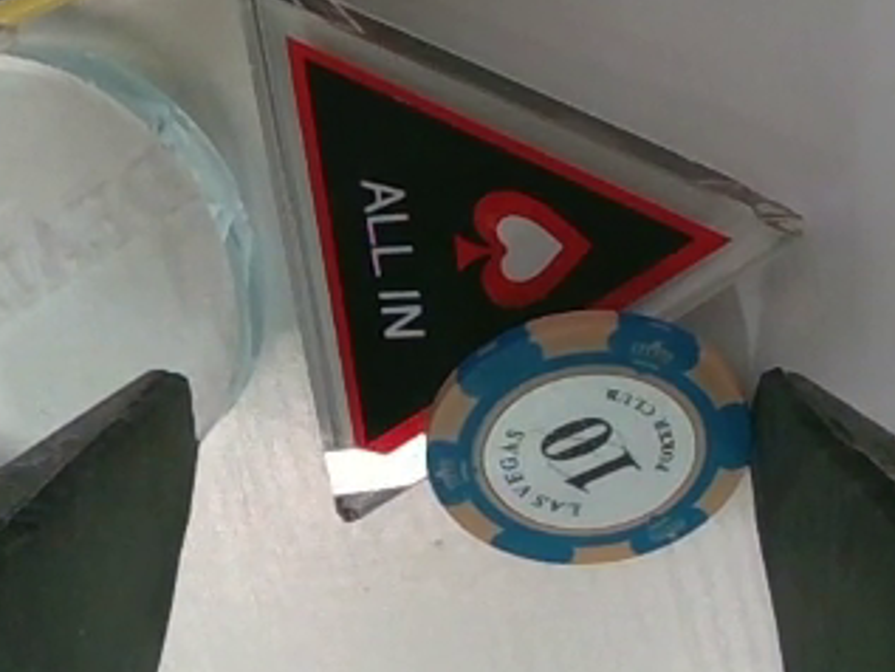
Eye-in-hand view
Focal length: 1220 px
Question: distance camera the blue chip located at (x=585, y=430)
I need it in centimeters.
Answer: Around 14.2 centimeters

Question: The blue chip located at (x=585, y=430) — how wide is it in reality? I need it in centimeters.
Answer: Around 3.8 centimeters

